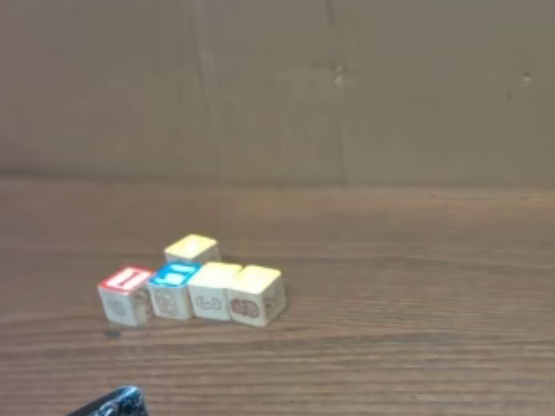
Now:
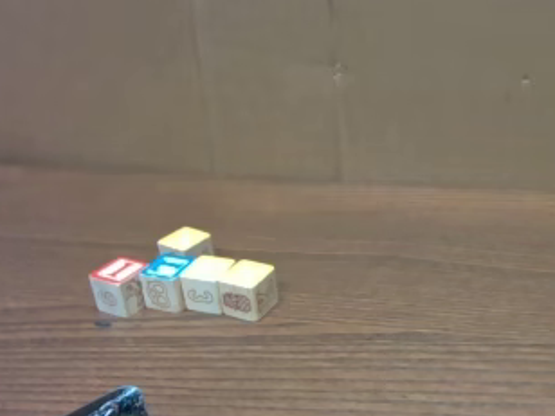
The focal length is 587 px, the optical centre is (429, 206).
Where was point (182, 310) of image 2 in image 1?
[191, 317]
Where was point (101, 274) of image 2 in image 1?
[110, 284]
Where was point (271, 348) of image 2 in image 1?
[279, 353]
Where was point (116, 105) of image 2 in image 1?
[120, 115]
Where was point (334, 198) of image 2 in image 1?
[339, 202]
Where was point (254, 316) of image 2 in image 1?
[262, 321]
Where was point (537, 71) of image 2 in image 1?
[538, 67]
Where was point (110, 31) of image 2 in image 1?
[112, 42]
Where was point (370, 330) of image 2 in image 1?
[378, 332]
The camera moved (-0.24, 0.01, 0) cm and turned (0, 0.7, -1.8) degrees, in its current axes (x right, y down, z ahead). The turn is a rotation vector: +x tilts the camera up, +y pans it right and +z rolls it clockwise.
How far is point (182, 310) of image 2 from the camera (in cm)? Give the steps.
Match in image 1: (191, 317)
Lens distortion: small
Without the rotation = (191, 317) rotated by (0, -0.7, 1.8) degrees = (179, 310)
Shift in x = 179 − 182 = -3 px, too small to triangulate
Estimated depth ≈ 43.1 cm
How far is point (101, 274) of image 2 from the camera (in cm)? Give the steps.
Match in image 1: (110, 284)
Lens distortion: small
Without the rotation = (110, 284) rotated by (0, -0.7, 1.8) degrees = (98, 274)
Shift in x = 98 − 101 = -3 px, too small to triangulate
Estimated depth ≈ 42.0 cm
